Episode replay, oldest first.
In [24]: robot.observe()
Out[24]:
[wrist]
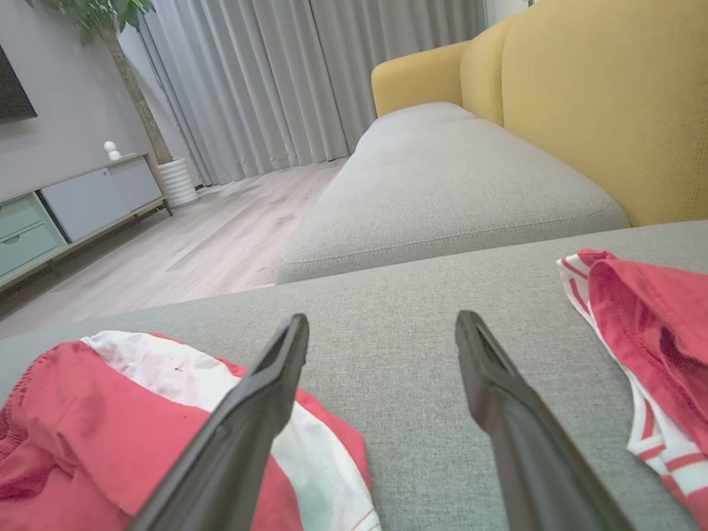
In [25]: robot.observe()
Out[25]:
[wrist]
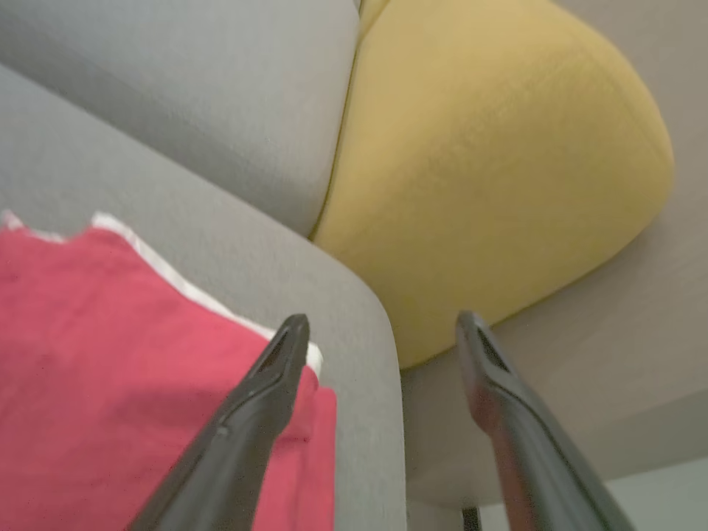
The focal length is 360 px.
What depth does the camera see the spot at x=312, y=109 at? Roughly 614 mm
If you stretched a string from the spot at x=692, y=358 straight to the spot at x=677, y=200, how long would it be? Roughly 214 mm
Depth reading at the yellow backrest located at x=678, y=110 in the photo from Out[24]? Roughly 417 mm
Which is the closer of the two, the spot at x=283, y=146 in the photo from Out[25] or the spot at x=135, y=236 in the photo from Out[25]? The spot at x=135, y=236 in the photo from Out[25]
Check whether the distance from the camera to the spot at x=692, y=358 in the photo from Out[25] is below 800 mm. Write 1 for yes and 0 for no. 1
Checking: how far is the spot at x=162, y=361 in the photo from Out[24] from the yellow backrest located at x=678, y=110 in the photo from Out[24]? Roughly 599 mm
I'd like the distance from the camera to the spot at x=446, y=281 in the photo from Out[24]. Roughly 321 mm
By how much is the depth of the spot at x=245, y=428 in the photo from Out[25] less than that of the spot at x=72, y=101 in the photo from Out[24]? 2559 mm
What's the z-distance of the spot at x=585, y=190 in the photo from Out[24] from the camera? Roughly 534 mm
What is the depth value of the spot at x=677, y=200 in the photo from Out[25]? Roughly 443 mm
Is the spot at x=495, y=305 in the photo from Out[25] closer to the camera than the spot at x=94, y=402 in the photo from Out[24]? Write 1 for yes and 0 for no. 0
